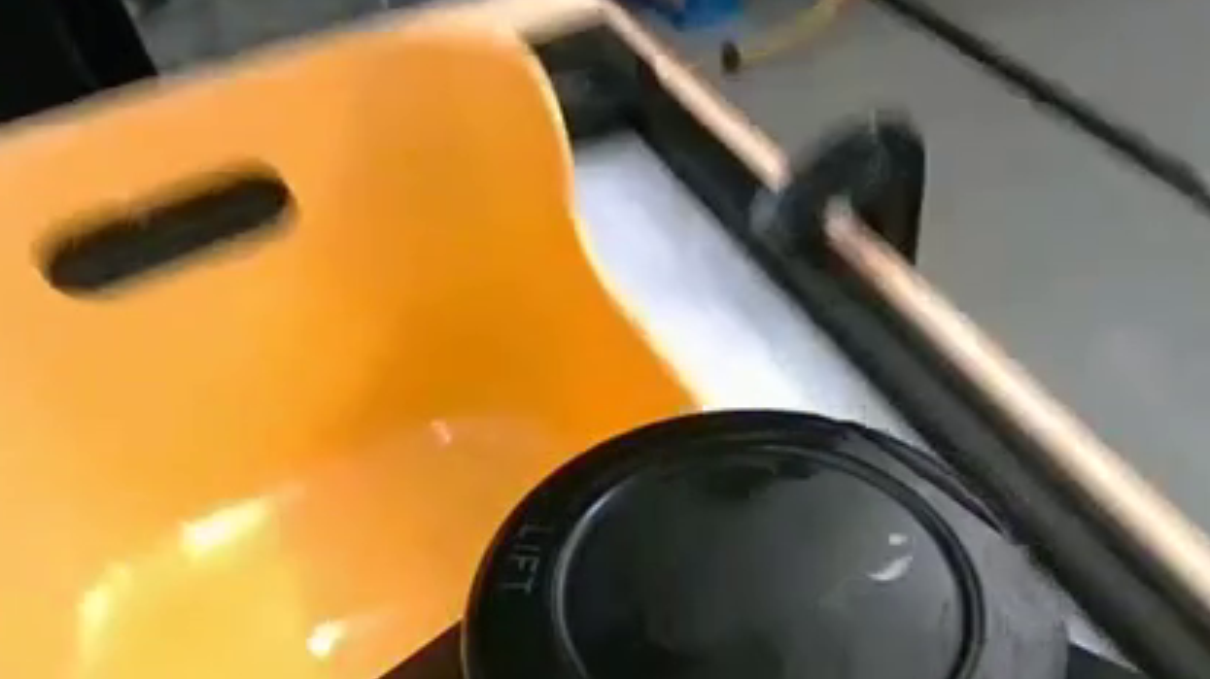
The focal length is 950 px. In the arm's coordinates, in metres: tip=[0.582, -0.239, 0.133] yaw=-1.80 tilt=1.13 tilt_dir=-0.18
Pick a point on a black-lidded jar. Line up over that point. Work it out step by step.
Black-lidded jar: at (756, 639)
Going straight down, the gripper lands at: (746, 624)
Gap right in the picture ≈ 0.000 m
Gap up in the picture ≈ -0.021 m
Picture right, in the arm's axes = (cos(yaw), sin(yaw)) = (cos(-1.80), sin(-1.80)) = (-0.227, -0.974)
Picture up, in the arm's axes = (-sin(yaw), cos(yaw)) = (0.974, -0.227)
Move = gap right · picture right + gap up · picture up = 0.000 · (-0.227, -0.974) + (-0.021) · (0.974, -0.227) = (-0.020, 0.005) m
New position = tip + move = (0.582, -0.239) + (-0.020, 0.005) = (0.562, -0.234) m
Distance to move = √((-0.020)² + 0.005²) = 0.021 m
Lined up before moving (within 0.02 m)? 0.021 ≥ 0.02, so no
